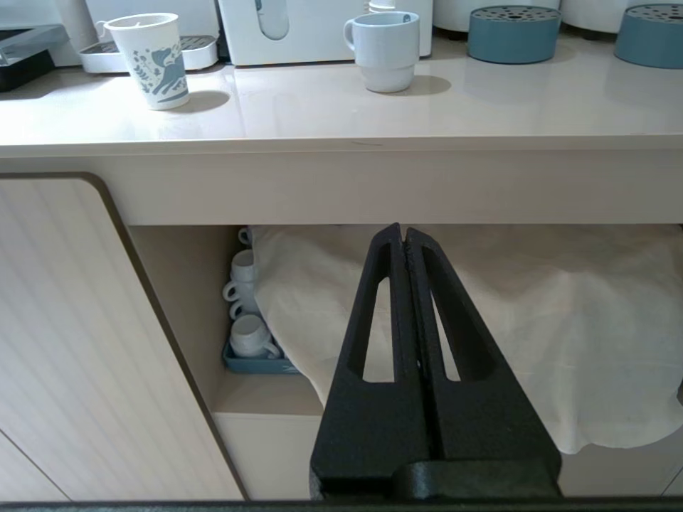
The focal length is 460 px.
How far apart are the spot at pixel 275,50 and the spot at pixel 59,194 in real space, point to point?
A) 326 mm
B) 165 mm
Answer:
A
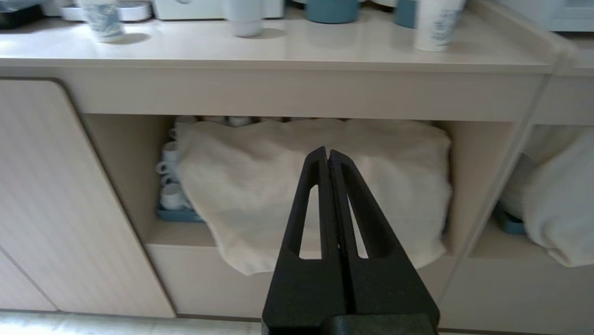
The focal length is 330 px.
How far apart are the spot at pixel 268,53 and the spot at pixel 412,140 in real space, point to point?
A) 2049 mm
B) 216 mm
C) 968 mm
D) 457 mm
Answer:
D
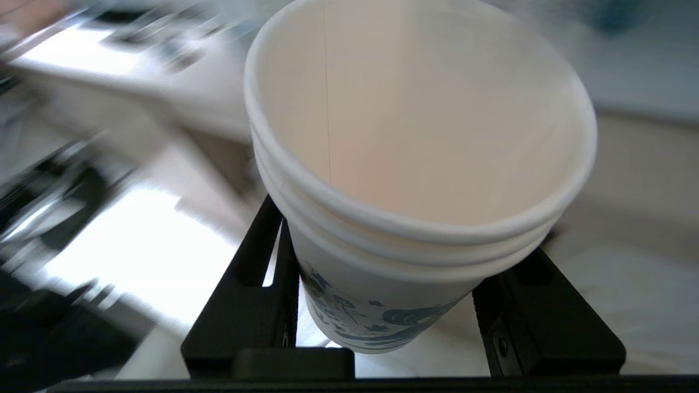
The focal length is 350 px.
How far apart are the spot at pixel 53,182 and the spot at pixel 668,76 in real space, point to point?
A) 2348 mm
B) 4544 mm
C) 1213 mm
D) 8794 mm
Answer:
A
